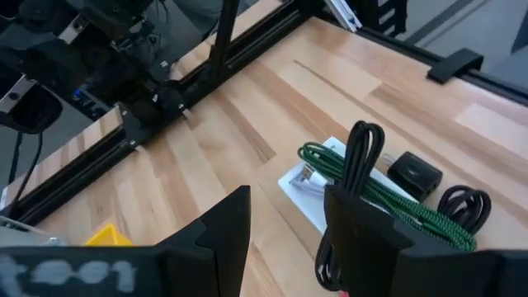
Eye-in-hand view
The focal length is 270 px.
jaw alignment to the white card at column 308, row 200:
Right by 1.4 inches / down by 3.5 inches.
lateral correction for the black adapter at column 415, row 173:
Right.
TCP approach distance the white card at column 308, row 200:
5.9 inches.
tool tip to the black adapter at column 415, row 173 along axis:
5.4 inches.
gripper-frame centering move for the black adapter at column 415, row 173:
Right by 5.2 inches / down by 2.0 inches.
